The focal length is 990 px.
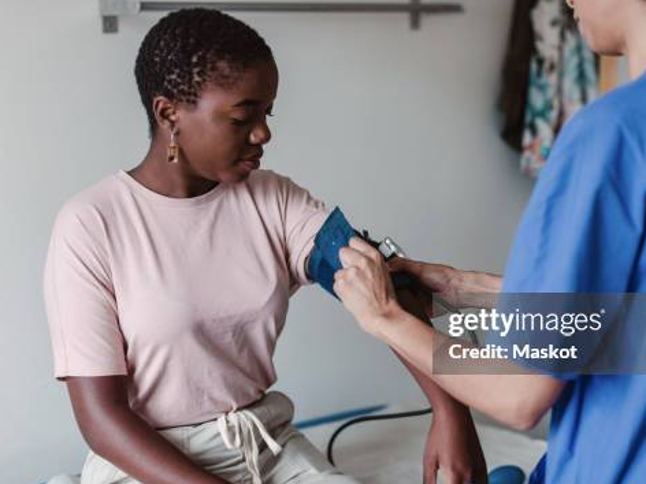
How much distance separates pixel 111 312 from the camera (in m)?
1.40

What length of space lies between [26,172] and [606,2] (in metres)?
1.40

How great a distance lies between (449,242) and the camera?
8.93 feet

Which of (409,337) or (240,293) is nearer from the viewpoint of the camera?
(409,337)

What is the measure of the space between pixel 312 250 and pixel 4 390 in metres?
0.92

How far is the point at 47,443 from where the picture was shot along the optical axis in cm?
216

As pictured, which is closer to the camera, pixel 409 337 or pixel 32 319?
pixel 409 337

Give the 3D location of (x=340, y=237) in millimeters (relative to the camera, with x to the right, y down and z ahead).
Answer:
(25, -7, 1432)

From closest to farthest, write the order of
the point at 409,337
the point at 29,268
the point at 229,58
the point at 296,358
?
the point at 409,337
the point at 229,58
the point at 29,268
the point at 296,358

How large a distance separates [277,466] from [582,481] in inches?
24.9

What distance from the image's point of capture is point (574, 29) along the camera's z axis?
262cm

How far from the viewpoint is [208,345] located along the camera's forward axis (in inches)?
57.4

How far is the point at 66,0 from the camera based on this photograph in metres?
2.05

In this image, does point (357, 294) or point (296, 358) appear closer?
point (357, 294)

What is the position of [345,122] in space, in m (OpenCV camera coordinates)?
(0.06, -0.30, 2.48)

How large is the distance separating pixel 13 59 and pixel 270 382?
0.91 metres

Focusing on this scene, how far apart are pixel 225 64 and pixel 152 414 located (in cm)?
52

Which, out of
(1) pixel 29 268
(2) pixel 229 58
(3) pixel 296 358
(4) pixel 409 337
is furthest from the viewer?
(3) pixel 296 358

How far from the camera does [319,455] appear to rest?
5.28ft

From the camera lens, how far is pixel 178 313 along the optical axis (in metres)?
1.43

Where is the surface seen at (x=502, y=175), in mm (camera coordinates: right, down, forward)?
(513, -189, 2804)

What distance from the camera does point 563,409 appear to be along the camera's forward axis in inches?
40.7

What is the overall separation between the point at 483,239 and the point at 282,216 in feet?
4.38
